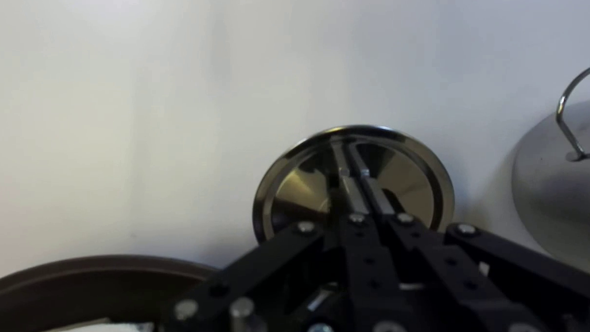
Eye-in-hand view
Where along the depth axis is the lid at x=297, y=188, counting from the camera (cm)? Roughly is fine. 20 centimetres
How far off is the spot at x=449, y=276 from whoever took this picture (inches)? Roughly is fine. 4 inches
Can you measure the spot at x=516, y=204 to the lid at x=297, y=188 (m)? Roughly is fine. 0.12 metres
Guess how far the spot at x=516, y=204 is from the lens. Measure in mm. 203 millimetres
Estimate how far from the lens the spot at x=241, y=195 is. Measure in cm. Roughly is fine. 22 centimetres
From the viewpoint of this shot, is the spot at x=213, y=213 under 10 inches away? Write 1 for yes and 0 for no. 1
